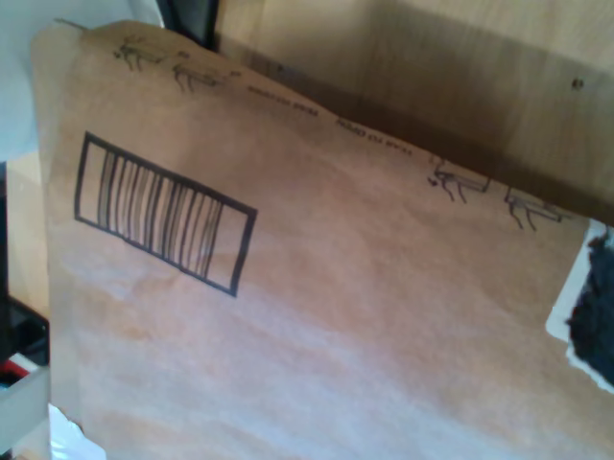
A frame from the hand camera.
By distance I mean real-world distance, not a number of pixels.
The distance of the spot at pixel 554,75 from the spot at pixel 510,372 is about 12.4 centimetres.
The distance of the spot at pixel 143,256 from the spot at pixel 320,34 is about 13.1 centimetres.
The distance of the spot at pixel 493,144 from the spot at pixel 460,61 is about 3.8 centimetres.
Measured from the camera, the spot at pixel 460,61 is 24.8 centimetres away.
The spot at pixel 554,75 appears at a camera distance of 23.4 centimetres.
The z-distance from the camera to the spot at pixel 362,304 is 19.6 centimetres.
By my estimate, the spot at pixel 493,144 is 25.4 centimetres from the camera.
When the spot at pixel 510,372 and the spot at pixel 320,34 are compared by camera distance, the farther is the spot at pixel 320,34.
